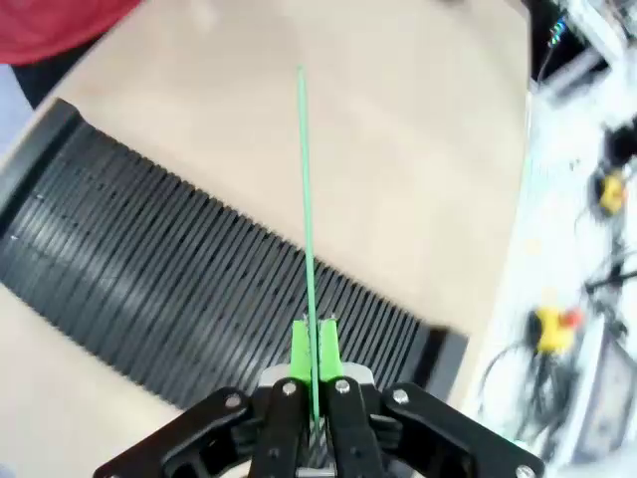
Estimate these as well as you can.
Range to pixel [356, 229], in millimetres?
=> Roughly 382 mm.
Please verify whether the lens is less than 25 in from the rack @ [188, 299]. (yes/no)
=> Yes.
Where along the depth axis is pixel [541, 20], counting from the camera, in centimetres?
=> Roughly 122.5 cm.
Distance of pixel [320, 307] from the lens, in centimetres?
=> Roughly 32.2 cm.
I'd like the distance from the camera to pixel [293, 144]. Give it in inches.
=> Roughly 15.1 in.
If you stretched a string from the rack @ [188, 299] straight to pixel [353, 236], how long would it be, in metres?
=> Roughly 0.181 m.
